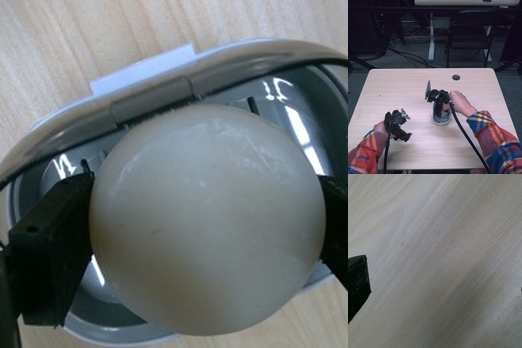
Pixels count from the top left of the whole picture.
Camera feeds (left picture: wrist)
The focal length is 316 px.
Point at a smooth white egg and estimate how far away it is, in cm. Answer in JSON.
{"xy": [205, 218], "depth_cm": 7.8}
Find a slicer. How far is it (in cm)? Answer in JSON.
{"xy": [331, 136], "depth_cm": 13.5}
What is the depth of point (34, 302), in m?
0.069
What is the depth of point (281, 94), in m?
0.124
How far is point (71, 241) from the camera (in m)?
0.076
